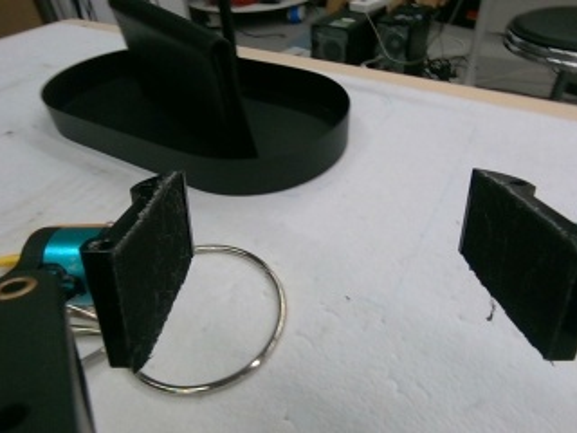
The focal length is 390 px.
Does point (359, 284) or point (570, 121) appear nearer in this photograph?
point (359, 284)

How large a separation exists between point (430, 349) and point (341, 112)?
212mm

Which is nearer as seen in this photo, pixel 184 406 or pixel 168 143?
pixel 184 406

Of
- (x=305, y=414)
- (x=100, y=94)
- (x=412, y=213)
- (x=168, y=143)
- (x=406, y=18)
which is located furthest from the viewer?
(x=406, y=18)

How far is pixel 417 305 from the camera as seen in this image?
0.638ft

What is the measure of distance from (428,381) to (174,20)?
10.78 inches

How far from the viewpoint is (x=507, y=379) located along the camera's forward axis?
0.16 metres

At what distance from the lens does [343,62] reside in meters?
1.55

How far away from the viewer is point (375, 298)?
0.20 metres

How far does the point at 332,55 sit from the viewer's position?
1561mm

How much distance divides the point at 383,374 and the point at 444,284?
63 mm

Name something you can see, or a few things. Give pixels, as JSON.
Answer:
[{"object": "steel ring", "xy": [280, 313]}]

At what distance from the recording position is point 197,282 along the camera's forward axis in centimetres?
21.5

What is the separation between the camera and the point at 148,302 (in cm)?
8.1

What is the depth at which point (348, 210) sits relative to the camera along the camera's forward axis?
0.828 ft

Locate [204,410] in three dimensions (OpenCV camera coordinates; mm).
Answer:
(-35, 80, 163)

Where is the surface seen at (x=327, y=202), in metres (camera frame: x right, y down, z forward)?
(0.026, -0.009, 0.259)

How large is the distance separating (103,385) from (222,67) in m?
0.18
